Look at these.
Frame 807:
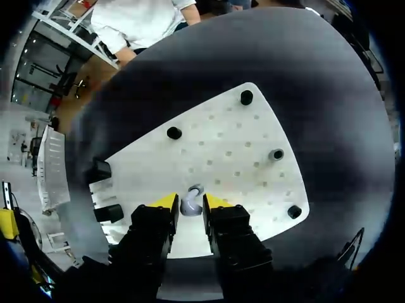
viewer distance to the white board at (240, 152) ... 11.9 centimeters.
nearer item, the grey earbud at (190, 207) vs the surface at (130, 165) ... The grey earbud at (190, 207).
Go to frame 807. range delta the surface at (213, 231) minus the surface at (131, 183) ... -8.2 centimeters.
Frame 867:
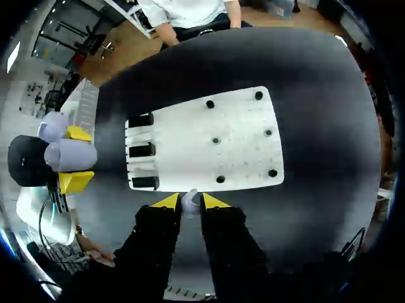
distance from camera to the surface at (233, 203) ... 19.7 centimeters.
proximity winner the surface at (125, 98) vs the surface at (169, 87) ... The surface at (169, 87).
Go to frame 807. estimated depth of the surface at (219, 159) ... 12.4 centimeters.
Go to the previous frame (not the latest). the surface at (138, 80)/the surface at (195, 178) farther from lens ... The surface at (138, 80).
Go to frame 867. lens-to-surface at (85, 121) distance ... 31.1 centimeters.
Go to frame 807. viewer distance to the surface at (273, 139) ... 11.1 centimeters.
